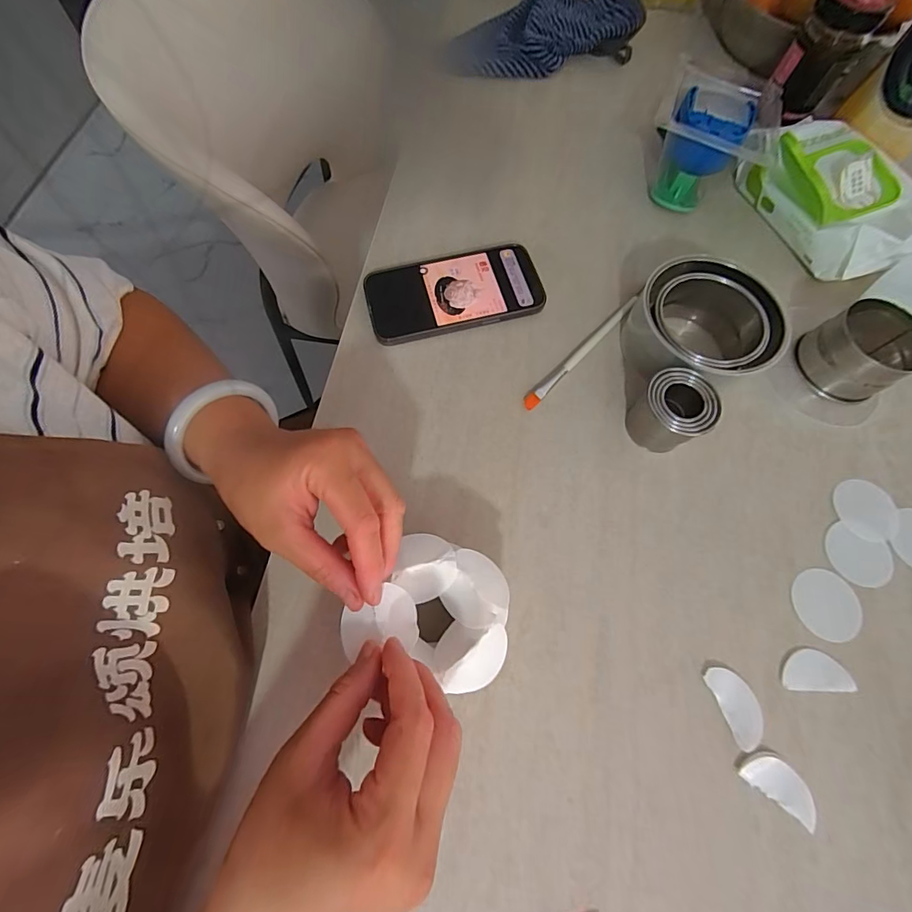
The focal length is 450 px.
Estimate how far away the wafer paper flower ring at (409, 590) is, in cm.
27.6
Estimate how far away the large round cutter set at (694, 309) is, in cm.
38.4
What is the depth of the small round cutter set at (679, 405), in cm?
36.0
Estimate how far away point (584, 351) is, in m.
0.40
